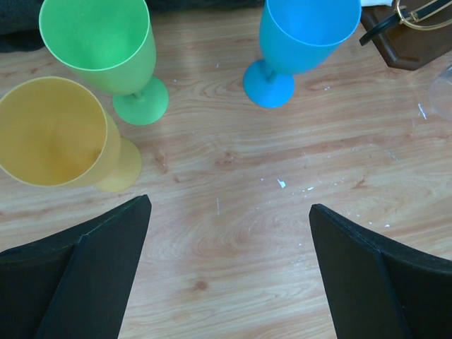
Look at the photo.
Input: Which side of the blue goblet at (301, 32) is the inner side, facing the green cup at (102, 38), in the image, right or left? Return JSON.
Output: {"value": "left"}
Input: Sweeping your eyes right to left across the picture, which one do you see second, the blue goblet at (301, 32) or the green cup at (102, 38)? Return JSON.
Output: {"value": "the green cup"}
